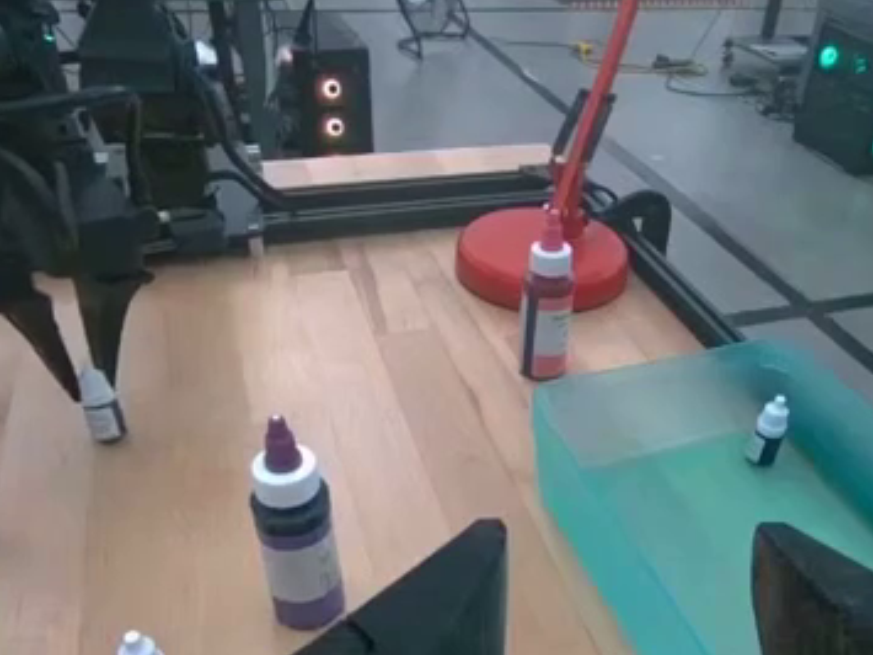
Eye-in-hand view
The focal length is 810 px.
**Question:** Where along the depth axis is the translucent teal tray at (x=660, y=501), counting from the camera?
1: 291 mm 2: 485 mm
**Answer:** 2

**Question:** Planning a pinch grasp on the purple-capped bottle at (x=293, y=520): how wide is it? Measure in millimeters.
**Answer:** 31 mm

**Question:** Looking at this photo, is the small whitish bottle at (x=768, y=434) or the purple-capped bottle at (x=293, y=520) farther from where the picture was taken?
1: the small whitish bottle 2: the purple-capped bottle
**Answer:** 1

